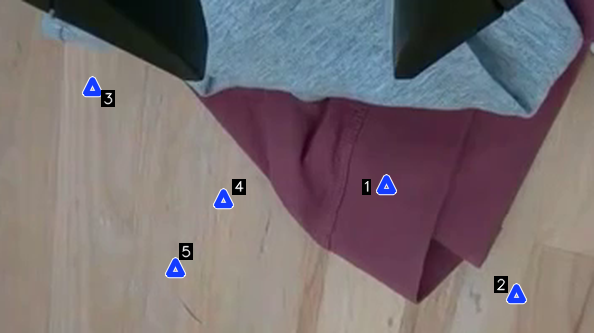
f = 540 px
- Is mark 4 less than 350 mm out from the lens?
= yes
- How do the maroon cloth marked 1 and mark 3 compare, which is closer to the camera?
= maroon cloth marked 1
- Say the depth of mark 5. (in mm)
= 281
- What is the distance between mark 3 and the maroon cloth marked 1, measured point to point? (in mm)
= 155
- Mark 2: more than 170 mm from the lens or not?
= yes
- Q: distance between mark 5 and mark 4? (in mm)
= 47
